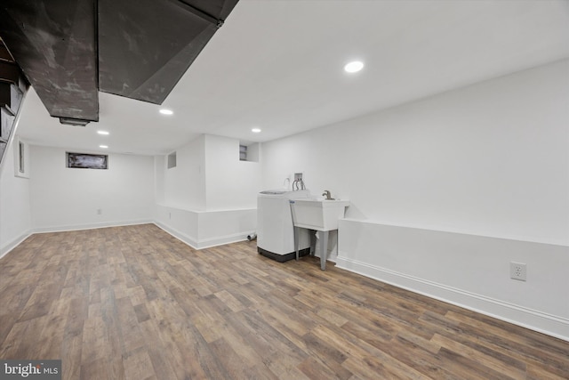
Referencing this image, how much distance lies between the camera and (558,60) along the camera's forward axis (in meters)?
1.71

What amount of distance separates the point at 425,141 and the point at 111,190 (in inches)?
293

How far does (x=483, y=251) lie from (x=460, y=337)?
2.57 feet

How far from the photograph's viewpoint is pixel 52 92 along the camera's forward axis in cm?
163

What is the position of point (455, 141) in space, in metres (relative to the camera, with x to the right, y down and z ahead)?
(1.78, -0.50, 2.22)

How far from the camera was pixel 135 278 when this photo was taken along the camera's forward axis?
2.61 m

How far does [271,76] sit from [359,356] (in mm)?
2264

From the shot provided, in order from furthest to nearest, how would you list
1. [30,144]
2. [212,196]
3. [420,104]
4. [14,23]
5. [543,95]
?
[30,144]
[212,196]
[420,104]
[543,95]
[14,23]

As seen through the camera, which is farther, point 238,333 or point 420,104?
point 420,104

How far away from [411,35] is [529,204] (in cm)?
176

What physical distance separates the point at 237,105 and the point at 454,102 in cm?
237

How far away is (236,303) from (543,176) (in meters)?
2.88

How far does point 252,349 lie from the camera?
4.82 ft

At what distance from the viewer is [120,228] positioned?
5789 mm

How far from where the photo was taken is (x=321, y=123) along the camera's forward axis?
3342 millimetres

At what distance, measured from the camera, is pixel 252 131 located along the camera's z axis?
149 inches

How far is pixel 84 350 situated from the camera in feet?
4.77

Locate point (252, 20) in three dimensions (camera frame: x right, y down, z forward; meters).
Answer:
(-0.19, -1.01, 1.26)

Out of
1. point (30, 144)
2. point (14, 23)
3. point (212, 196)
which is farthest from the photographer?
point (30, 144)

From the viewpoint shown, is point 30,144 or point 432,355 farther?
point 30,144

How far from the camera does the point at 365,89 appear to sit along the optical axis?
2.19 meters

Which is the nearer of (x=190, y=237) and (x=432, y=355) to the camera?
(x=432, y=355)

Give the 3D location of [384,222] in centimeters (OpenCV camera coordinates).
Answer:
(128, 41, 272)
